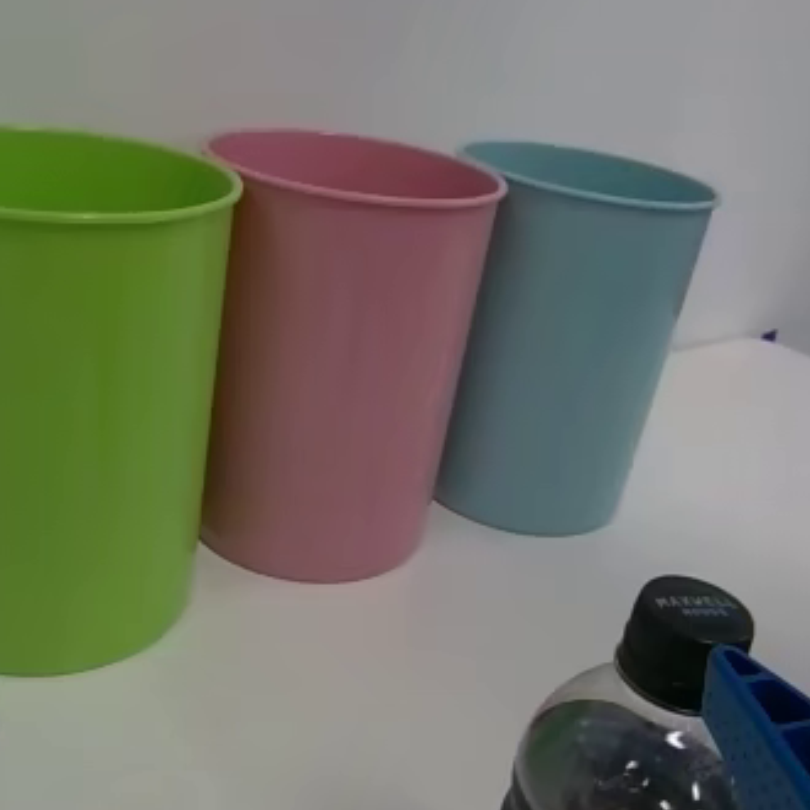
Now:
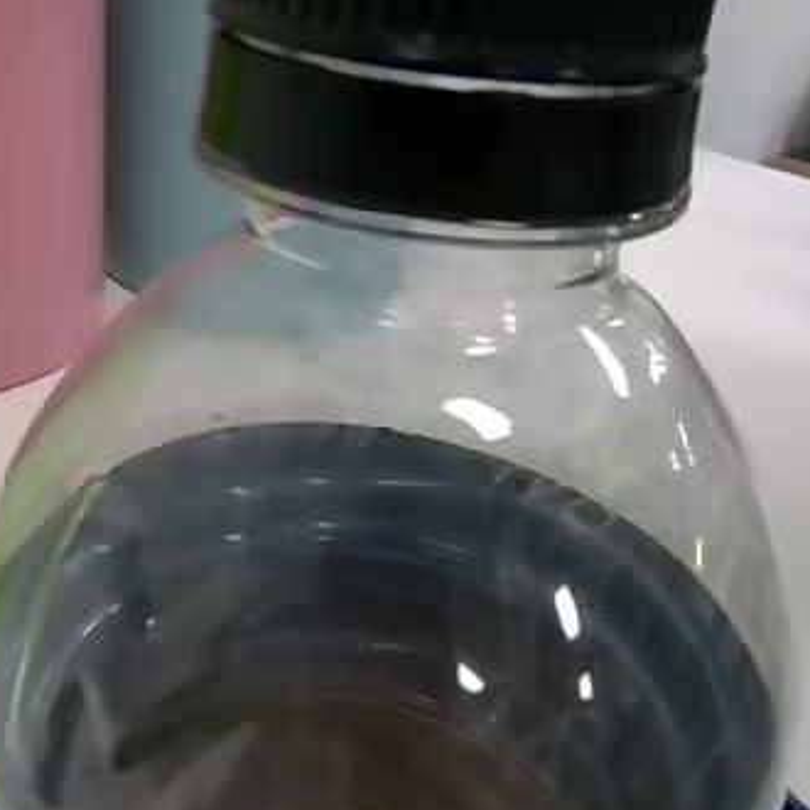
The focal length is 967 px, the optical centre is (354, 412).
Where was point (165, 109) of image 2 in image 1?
[486, 400]
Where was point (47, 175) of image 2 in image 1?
[422, 453]
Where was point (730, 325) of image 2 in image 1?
out of view
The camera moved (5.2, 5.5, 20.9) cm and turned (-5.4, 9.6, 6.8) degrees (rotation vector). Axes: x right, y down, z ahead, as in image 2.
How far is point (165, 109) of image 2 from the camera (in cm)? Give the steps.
Match in image 1: (486, 400)
Lens distortion: small
Corrected for the turn = (486, 400) rotated by (5.4, -9.6, -6.8) degrees = (316, 303)
Disparity in y = 303 − 109 = 194 px
Pixels from centre = 303 − 412 = -109 px
Depth = (focal length × move down − pixels from centre × move ahead) / disparity = (967 × 5.5 − (-109) × 20.9) / 194 = (5318.5 − (-2278.1)) / 194 = 7596.6 / 194 = 39.2 cm
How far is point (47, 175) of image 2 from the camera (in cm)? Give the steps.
Match in image 1: (422, 453)
Lens distortion: small
Corrected for the turn = (422, 453) rotated by (5.4, -9.6, -6.8) degrees = (259, 363)
Disparity in x = 259 − 47 = 212 px
Pixels from centre = 259 − 354 = -95 px
Depth = (focal length × move right − pixels from centre × move ahead) / disparity = (967 × 5.2 − (-95) × 20.9) / 212 = (5028.4 − (-1985.5)) / 212 = 7013.9 / 212 = 33.1 cm
